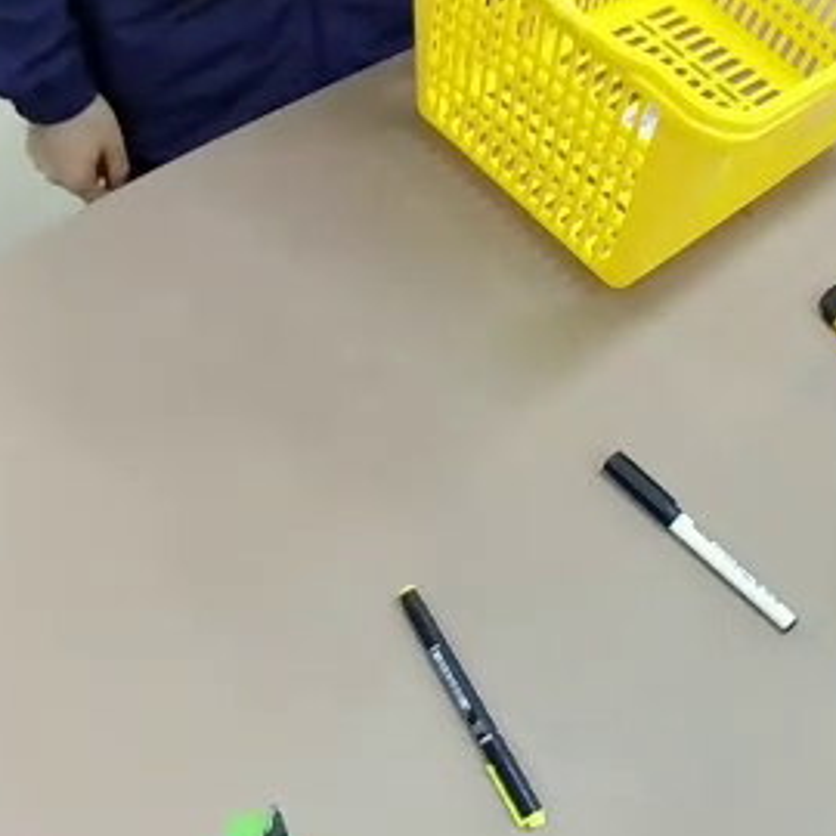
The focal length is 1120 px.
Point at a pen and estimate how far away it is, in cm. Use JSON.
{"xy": [475, 707], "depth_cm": 53.5}
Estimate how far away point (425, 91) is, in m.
0.67
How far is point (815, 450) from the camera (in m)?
0.67
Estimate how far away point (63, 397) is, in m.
0.56
